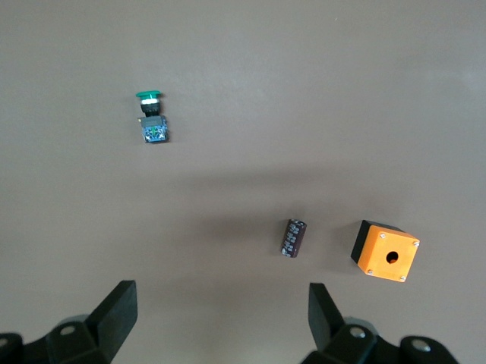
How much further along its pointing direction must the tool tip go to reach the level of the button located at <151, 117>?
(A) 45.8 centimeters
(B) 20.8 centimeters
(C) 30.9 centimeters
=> (C) 30.9 centimeters
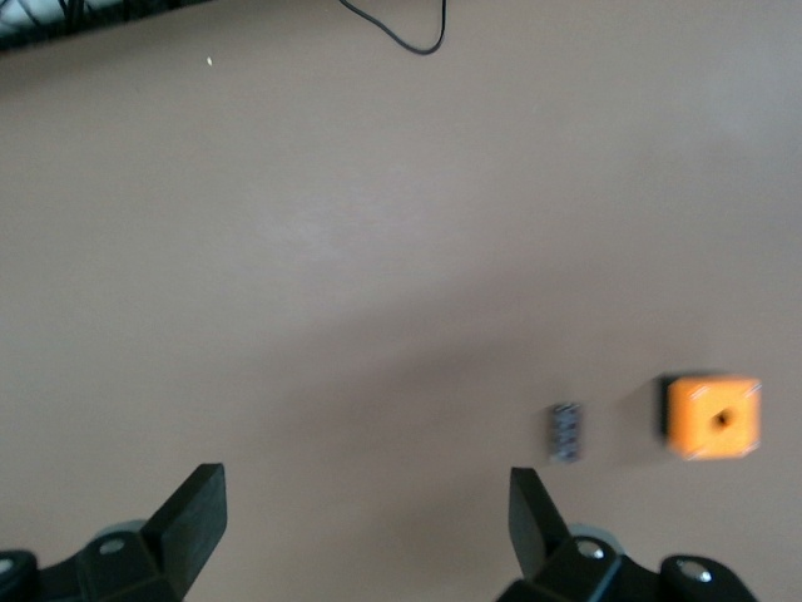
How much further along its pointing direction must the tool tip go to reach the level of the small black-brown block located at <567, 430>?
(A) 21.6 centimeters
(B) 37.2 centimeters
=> (B) 37.2 centimeters
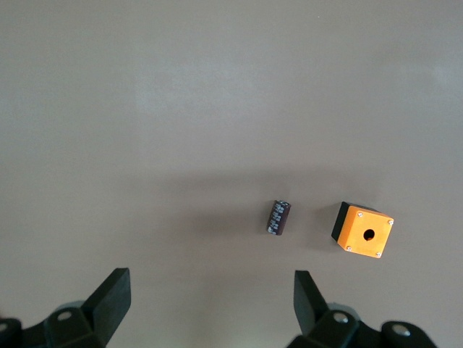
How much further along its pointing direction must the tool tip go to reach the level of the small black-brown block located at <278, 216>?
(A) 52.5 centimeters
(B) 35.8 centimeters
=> (B) 35.8 centimeters
